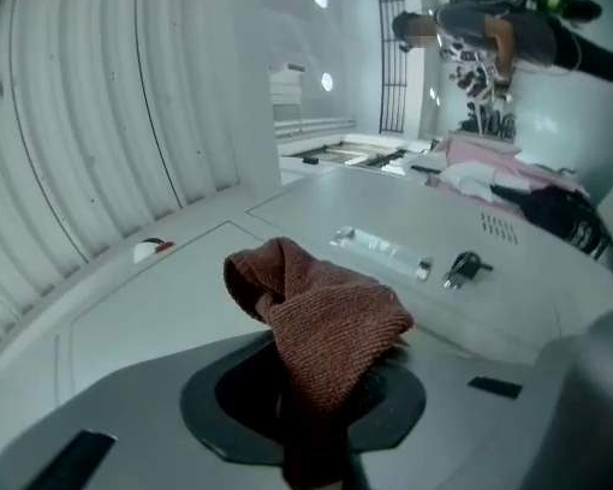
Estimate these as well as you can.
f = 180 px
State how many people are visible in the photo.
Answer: One
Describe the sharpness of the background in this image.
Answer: Somewhat blurry
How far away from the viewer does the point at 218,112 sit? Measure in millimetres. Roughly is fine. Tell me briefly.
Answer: 993 mm from the camera.
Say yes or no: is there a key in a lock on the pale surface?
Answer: Yes
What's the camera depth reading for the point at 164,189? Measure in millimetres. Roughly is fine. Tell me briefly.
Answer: Its depth is about 943 mm.
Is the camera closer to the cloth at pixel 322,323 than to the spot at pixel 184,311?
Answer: yes
